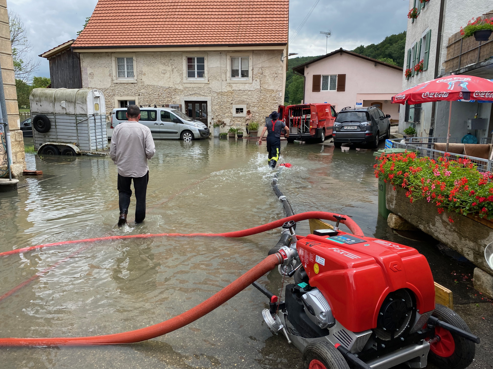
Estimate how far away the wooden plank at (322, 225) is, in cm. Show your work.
Edge pixels: (309, 230), (333, 226)
Actual size ≈ 30.1 cm
Size in pixels = √((333 − 309)² + (230 − 226)²) = 24 px
Focal length ≈ 380 px
Depth = focal length × actual size ÷ size in pixels = 380 × 30.1 ÷ 24 = 476.6 cm
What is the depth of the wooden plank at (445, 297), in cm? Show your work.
Edge pixels: (434, 281), (453, 310)
Actual size ≈ 27.0 cm
Size in pixels = √((453 − 434)² + (310 − 281)²) = 35 px
Depth = focal length × actual size ÷ size in pixels = 380 × 27.0 ÷ 35 = 293.1 cm
